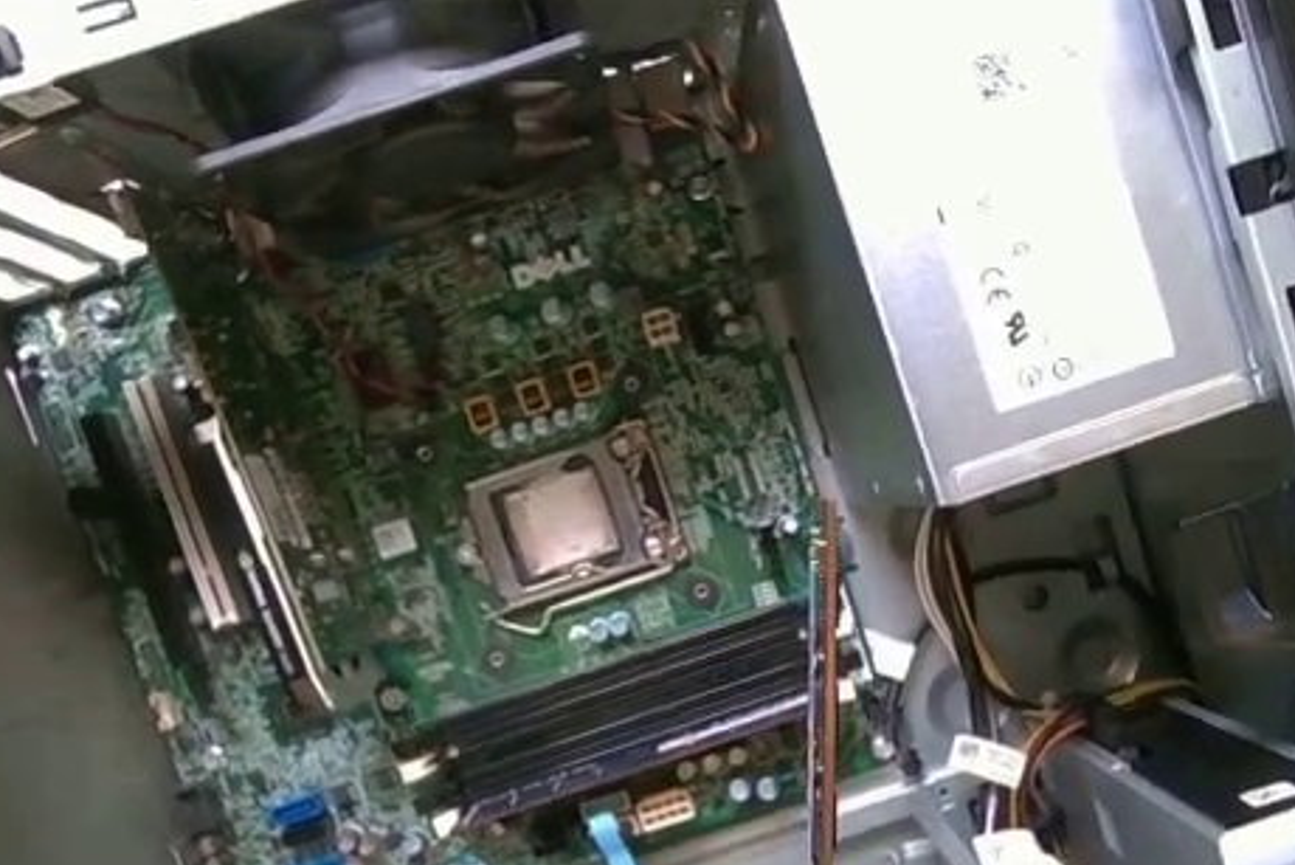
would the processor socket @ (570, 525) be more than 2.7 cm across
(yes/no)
Yes.

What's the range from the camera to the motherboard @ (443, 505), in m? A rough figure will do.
0.38 m.

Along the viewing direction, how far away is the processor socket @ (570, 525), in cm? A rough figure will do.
38 cm.

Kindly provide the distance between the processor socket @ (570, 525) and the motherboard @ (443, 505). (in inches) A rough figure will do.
2 in.

